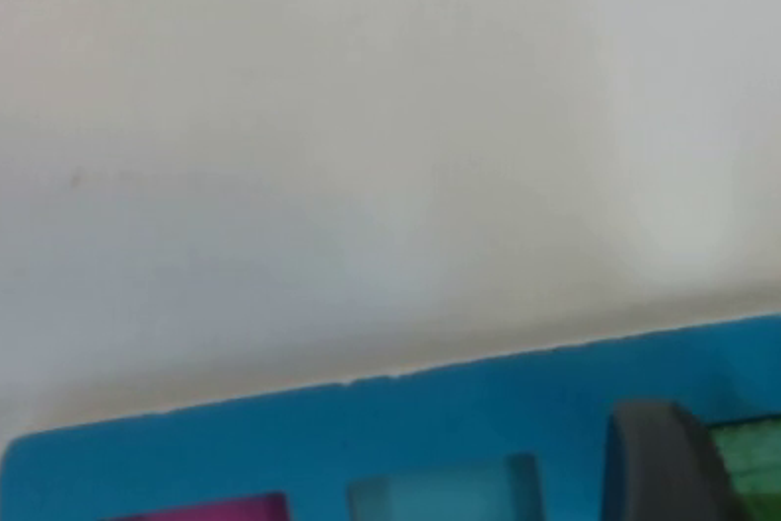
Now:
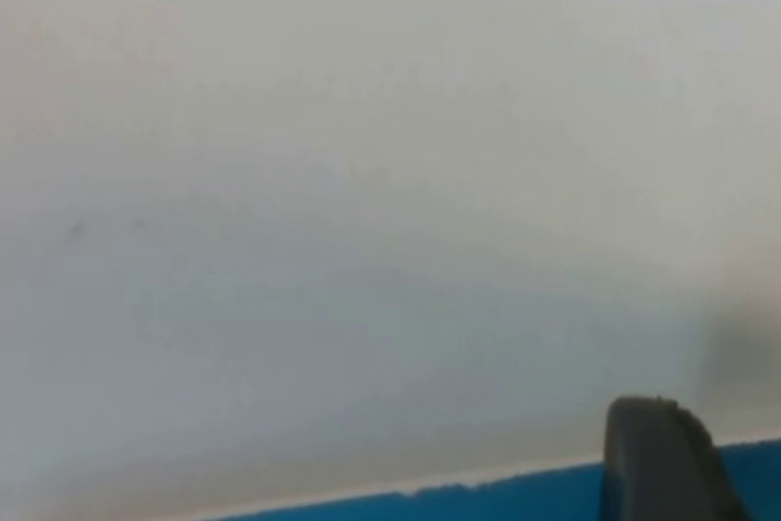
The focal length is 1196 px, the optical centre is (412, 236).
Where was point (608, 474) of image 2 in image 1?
on the gripper
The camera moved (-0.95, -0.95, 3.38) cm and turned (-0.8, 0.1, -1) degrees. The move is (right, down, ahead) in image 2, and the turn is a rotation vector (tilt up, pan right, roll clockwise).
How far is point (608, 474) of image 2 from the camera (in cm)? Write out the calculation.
Match in image 1: it moves with the camera, so can't triangulate
Depth ≈ 11.5 cm
